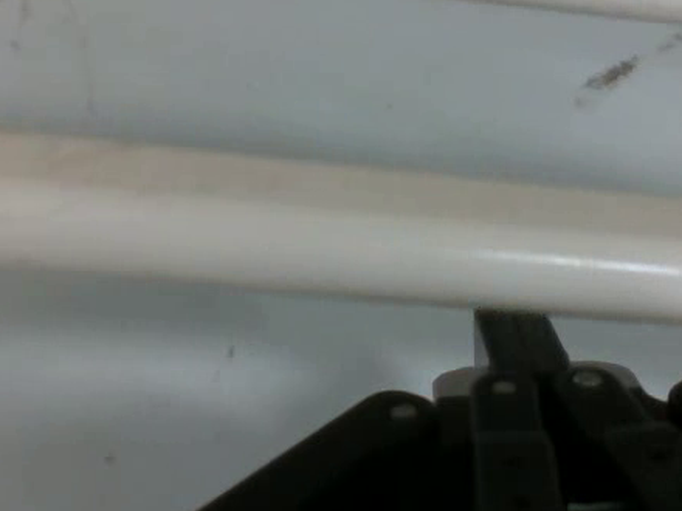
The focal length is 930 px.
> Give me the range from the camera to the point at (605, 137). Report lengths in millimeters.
approximately 273 millimeters
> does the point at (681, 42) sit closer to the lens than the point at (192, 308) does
no
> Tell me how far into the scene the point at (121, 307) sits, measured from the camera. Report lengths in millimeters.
approximately 230 millimeters
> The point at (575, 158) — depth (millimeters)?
approximately 270 millimeters
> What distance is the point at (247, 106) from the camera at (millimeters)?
approximately 263 millimeters
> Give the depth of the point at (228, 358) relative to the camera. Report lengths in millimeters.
approximately 229 millimeters
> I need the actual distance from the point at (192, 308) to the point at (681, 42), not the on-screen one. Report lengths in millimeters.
approximately 173 millimeters
